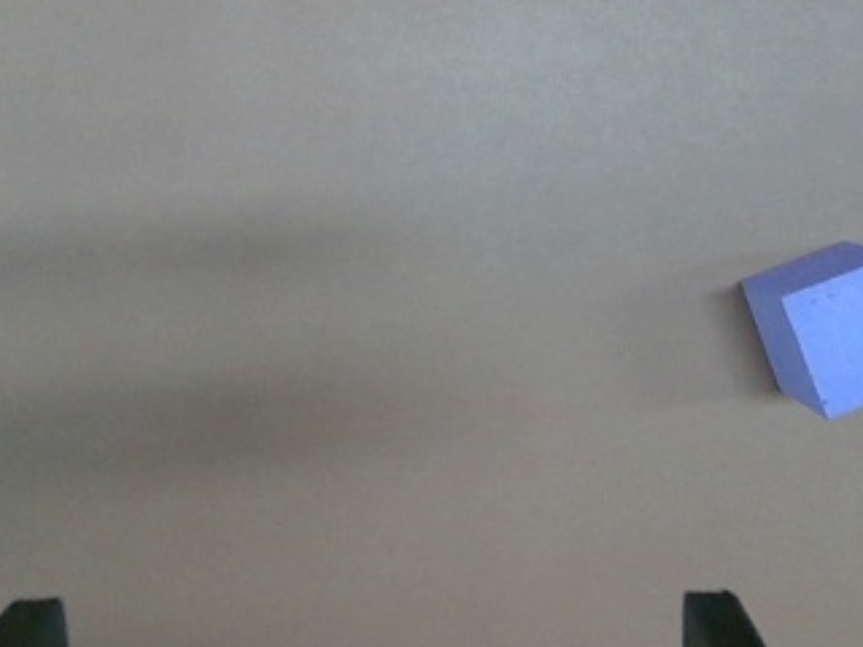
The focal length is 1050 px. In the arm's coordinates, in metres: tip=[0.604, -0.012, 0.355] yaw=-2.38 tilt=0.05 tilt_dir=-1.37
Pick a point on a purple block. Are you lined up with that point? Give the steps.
Purple block: at (840, 319)
Going straight down, the gripper lands at: (402, 293)
Offset right in the image ≈ 0.198 m
Offset up in the image ≈ -0.007 m
Image right, in the arm's axes = (cos(yaw), sin(yaw)) = (cos(-2.38), sin(-2.38)) = (-0.724, -0.690)
Image up, in the arm's axes = (-sin(yaw), cos(yaw)) = (0.690, -0.724)
Move = offset right × image right + offset up × image up = 0.198 × (-0.724, -0.690) + (-0.007) × (0.690, -0.724) = (-0.148, -0.132) m
New position = tip + move = (0.604, -0.012) + (-0.148, -0.132) = (0.456, -0.144) m
Length of the move = √((-0.148)² + (-0.132)²) = 0.198 m
Lined up (within 0.02 m)? 0.198 ≥ 0.02, so no
